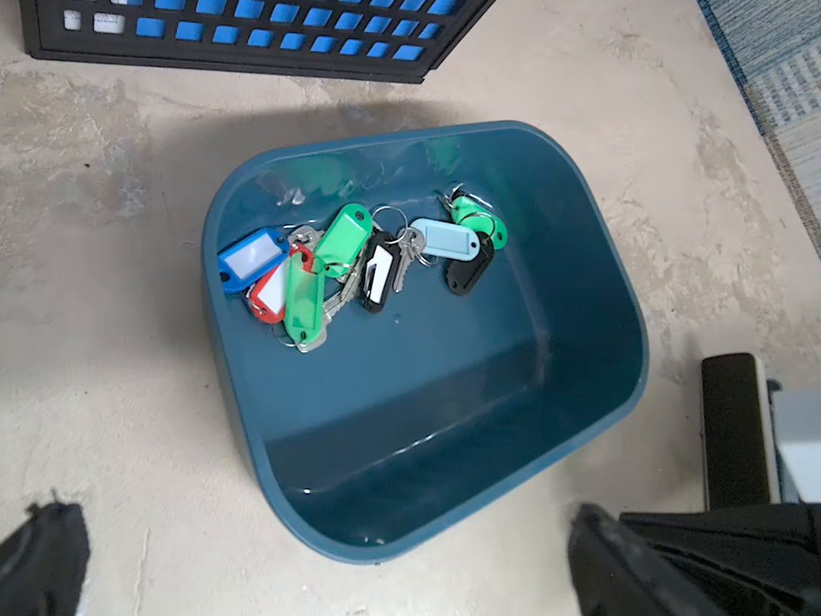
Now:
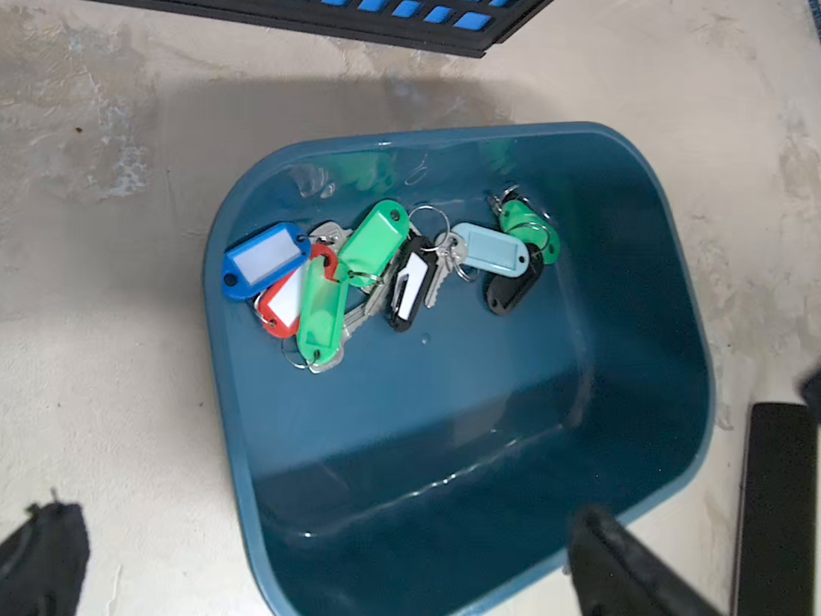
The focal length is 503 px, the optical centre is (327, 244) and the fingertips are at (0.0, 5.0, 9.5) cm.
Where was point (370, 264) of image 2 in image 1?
[342, 257]
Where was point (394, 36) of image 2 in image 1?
[344, 71]
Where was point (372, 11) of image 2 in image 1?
[323, 51]
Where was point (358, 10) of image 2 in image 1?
[311, 51]
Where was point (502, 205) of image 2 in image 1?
[451, 202]
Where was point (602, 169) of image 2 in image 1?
[529, 161]
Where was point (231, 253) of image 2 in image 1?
[222, 255]
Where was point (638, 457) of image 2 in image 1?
[592, 403]
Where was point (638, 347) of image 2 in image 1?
[584, 315]
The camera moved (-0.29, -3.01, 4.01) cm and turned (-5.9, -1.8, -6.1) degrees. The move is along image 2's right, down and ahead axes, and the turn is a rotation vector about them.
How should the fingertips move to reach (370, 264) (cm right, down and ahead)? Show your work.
Match in image 1: (342, 257)
Lens distortion: small
With the camera's turn undone = (342, 257) rotated by (5.9, 1.8, 6.1) degrees = (359, 208)
Shift in y = 208 - 264 = -56 px
Pixels from centre = 208 - 244 = -36 px
Depth = (focal length * move down - pixels from centre * move ahead) / shift = (503 * (-3.01) - (-36) * 4.01) / (-56) = (-1514.03 - (-144.36)) / (-56) = -1369.67 / (-56) = 24.5 cm
Right of the camera = (x - centre x) * depth / focal length = (370 - 327) * 24.5 / 503 = 2.1 cm
Down from the camera = (y - centre y) * depth / focal length = (264 - 244) * 24.5 / 503 = 1.0 cm
Offset = (right, down, depth) - fingertips = (2.1, 1.0, 24.5) - (0.0, 5.0, 9.5) = (2.1, -4.0, 15.0) cm
Is that point where the fingertips would close? no
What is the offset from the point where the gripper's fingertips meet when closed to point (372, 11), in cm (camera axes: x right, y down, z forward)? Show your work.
Match in image 1: (323, 51)
Lens distortion: small, but non-square pixels can throw off triangulation
Estimated depth ~ 25.9 cm
Right of the camera ~ 2.3 cm
Down from the camera ~ -11.2 cm
Offset = (right, down, depth) - fingertips = (2.3, -11.2, 25.9) - (0.0, 5.0, 9.5) = (2.3, -16.2, 16.4) cm
Is that point where the fingertips would close? no
